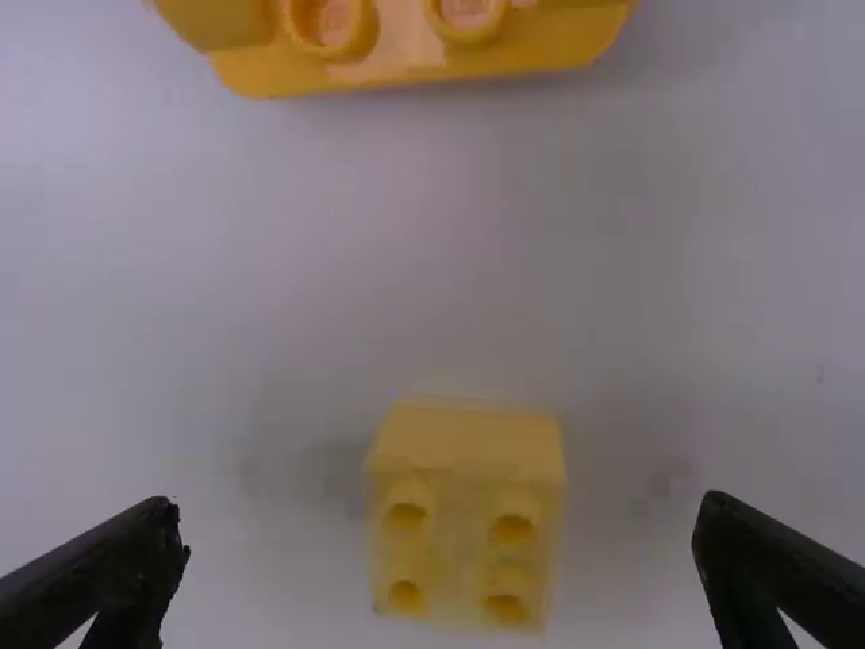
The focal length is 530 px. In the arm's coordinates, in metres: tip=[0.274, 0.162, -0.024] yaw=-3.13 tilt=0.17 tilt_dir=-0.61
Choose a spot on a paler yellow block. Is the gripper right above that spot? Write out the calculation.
Paler yellow block: at (464, 473)
Spot straight below the gripper: (438, 525)
Offset right in the picture ≈ 0.005 m
Offset up in the picture ≈ 0.017 m
Picture right, in the arm's axes = (cos(yaw), sin(yaw)) = (cos(-3.13), sin(-3.13)) = (-1.000, -0.012)
Picture up, in the arm's axes = (-sin(yaw), cos(yaw)) = (0.012, -1.000)
Move = offset right × picture right + offset up × picture up = 0.005 × (-1.000, -0.012) + 0.017 × (0.012, -1.000) = (-0.005, -0.017) m
New position = tip + move = (0.274, 0.162) + (-0.005, -0.017) = (0.269, 0.145) m
Length of the move = √((-0.005)² + (-0.017)²) = 0.018 m
Lined up (within 0.02 m)? 0.018 < 0.02, so yes
